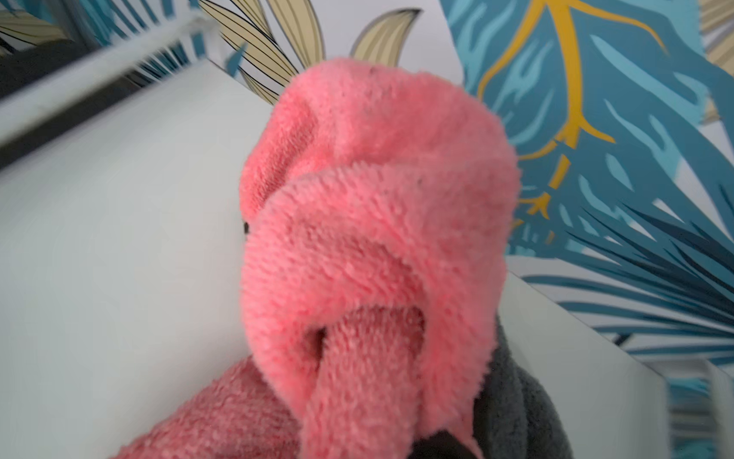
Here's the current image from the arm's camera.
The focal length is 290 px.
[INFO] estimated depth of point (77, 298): 9.0 cm
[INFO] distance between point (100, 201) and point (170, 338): 6.1 cm
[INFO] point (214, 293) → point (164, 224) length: 3.4 cm
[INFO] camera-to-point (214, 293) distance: 10.6 cm
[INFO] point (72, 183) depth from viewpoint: 11.0 cm
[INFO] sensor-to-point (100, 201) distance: 10.8 cm
